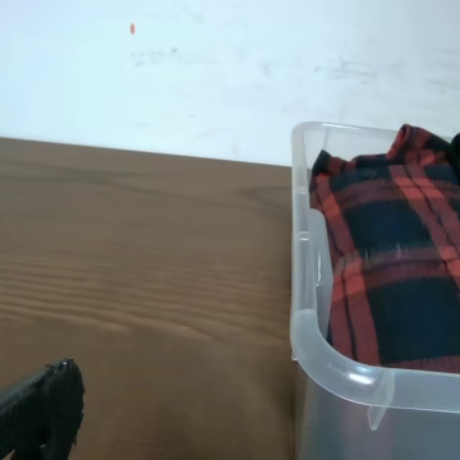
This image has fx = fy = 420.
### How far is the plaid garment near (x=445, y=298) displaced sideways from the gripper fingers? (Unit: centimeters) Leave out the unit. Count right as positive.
9.6

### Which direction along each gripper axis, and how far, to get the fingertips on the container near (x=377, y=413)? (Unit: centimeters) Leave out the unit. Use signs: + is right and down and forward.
(3.7, 4.5, 2.8)

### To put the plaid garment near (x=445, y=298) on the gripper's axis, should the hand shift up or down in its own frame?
down

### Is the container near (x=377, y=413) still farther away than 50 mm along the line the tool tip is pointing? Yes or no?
no

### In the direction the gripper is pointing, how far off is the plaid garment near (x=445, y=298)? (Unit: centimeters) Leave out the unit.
11.7

